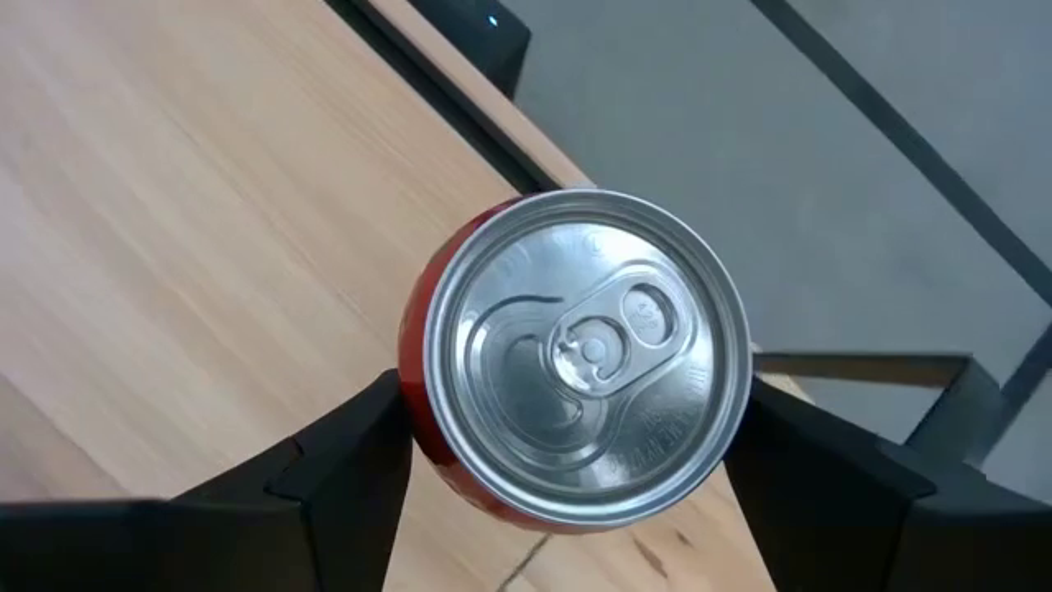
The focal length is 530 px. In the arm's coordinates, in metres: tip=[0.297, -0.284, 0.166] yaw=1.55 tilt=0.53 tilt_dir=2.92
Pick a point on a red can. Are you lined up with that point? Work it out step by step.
Red can: at (574, 360)
Where the gripper would land: (574, 390)
Gap right in the image: about -0.005 m
Gap up in the image: about 0.005 m
Image right, in the arm's axes = (cos(yaw), sin(yaw)) = (cos(1.55), sin(1.55)) = (0.021, 1.000)
Image up, in the arm's axes = (-sin(yaw), cos(yaw)) = (-1.000, 0.021)
Move = gap right * image right + gap up * image up = -0.005 * (0.021, 1.000) + 0.005 * (-1.000, 0.021) = (-0.005, -0.005) m
Target = tip + move = (0.297, -0.284) + (-0.005, -0.005) = (0.292, -0.289) m
Length of the move = sqrt((-0.005)^2 + (-0.005)^2) = 0.007 m
Lined up (within 0.02 m)? 0.007 < 0.02, so yes
